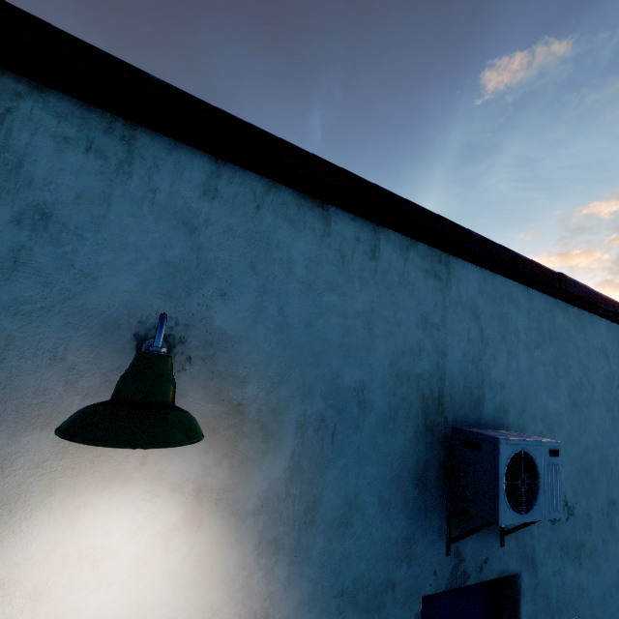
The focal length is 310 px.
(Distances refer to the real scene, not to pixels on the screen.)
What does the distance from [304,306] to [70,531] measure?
158cm

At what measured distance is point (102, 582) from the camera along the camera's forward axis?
139 cm

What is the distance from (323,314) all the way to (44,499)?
1655mm

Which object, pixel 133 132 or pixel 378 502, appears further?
pixel 378 502

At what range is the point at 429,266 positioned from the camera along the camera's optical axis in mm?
2631

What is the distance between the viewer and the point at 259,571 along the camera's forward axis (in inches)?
66.9

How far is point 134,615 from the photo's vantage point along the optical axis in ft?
4.69

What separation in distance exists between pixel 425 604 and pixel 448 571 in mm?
352

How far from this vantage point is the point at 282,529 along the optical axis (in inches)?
70.3

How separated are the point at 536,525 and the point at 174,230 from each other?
3.87 m

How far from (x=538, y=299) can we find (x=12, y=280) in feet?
14.0

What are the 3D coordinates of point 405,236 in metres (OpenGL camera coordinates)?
(0.79, 0.60, -2.55)

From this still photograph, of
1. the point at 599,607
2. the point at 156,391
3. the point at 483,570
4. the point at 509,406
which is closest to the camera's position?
the point at 156,391

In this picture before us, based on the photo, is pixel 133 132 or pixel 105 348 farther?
pixel 133 132

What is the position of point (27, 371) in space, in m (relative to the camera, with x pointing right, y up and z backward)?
(-1.25, -0.28, -1.37)

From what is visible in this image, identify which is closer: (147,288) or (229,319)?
(147,288)

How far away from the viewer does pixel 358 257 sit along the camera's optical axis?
7.53 ft

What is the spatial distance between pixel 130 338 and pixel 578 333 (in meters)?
4.57

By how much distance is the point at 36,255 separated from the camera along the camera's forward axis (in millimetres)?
1438

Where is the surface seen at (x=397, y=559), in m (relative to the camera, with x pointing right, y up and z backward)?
(0.60, -1.70, -2.11)

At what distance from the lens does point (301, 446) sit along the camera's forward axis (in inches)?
74.9

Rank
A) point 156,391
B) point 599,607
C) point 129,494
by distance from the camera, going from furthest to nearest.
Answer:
point 599,607 → point 129,494 → point 156,391

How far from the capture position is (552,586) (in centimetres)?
282
